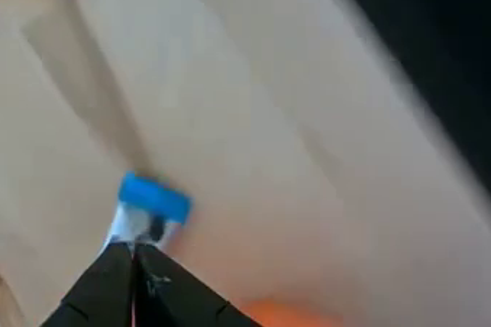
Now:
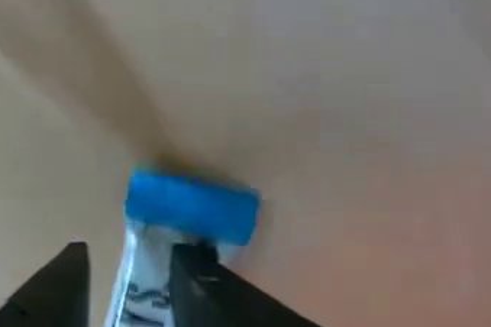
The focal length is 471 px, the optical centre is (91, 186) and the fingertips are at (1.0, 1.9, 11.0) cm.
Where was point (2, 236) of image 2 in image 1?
[46, 209]
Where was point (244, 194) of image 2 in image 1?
[184, 197]
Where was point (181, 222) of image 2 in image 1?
[149, 207]
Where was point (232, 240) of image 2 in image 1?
[175, 219]
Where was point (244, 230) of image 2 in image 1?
[182, 216]
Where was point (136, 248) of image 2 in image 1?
[122, 215]
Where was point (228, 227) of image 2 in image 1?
[174, 213]
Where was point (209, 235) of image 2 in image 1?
[163, 215]
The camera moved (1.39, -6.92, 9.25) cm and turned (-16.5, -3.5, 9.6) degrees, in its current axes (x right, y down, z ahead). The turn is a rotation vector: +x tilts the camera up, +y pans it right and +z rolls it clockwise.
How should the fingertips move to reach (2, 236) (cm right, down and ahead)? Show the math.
In image 1: (46, 209)
Lens distortion: small
Without the rotation = (46, 209) rotated by (16.5, 3.5, -9.6) degrees = (67, 77)
Disparity in y = 77 - 236 = -159 px
Pixels from centre = 77 - 186 = -109 px
Depth = (focal length × move down - pixels from centre × move ahead) / disparity = (471 × (-6.92) - (-109) × 9.25) / (-159) = (-3259.32 - (-1008.25)) / (-159) = -2251.07 / (-159) = 14.2 cm
Right of the camera = (x - centre x) × depth / focal length = (2 - 91) × 14.2 / 471 = -2.7 cm
Down from the camera = (y - centre y) × depth / focal length = (236 - 186) × 14.2 / 471 = 1.5 cm
Offset = (right, down, depth) - fingertips = (-2.7, 1.5, 14.2) - (1.0, 1.9, 11.0) = (-3.7, -0.4, 3.2) cm
Is that point where the fingertips would close? no
